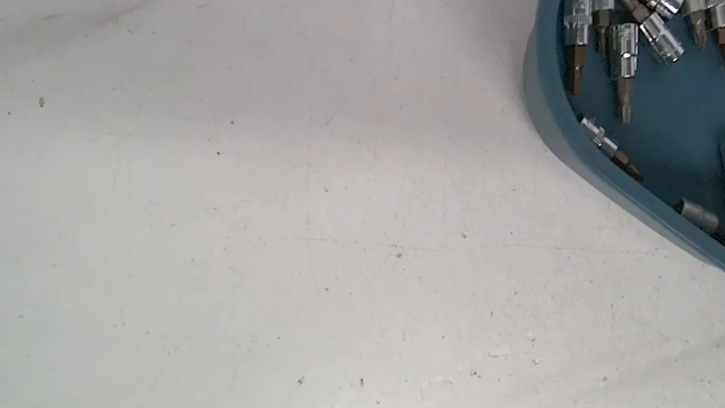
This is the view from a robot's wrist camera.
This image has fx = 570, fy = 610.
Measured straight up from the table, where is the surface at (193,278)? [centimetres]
0.0 cm.
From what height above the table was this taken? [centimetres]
23.2 cm.
